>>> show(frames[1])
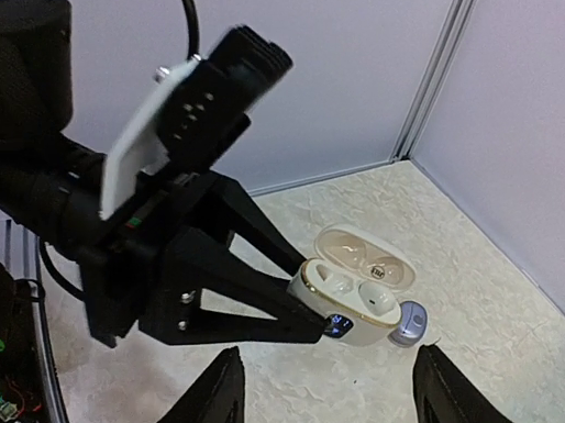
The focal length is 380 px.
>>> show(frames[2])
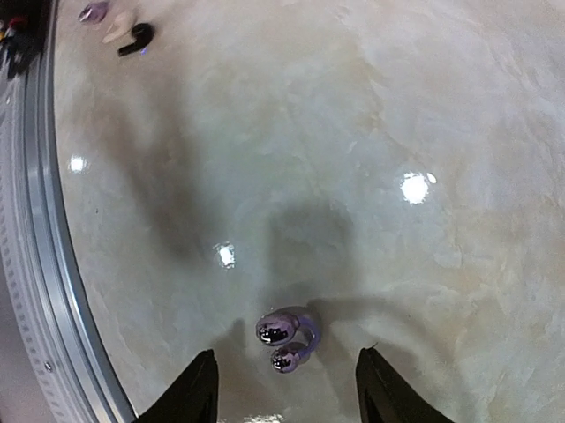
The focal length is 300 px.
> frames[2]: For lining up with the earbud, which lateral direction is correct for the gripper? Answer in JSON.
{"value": "left"}
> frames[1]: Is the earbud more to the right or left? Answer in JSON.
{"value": "right"}
